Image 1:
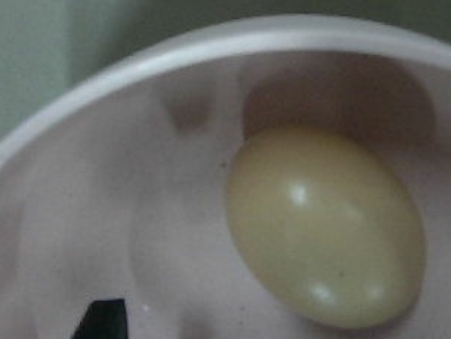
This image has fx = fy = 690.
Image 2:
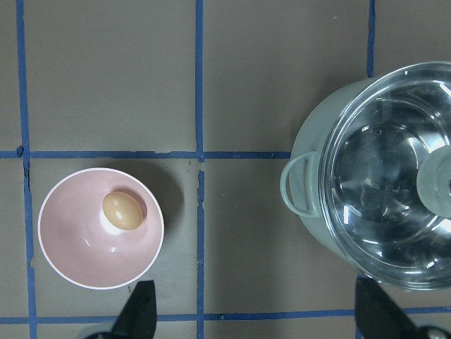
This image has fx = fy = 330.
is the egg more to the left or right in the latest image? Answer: left
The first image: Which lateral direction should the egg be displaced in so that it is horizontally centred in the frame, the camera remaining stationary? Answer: left
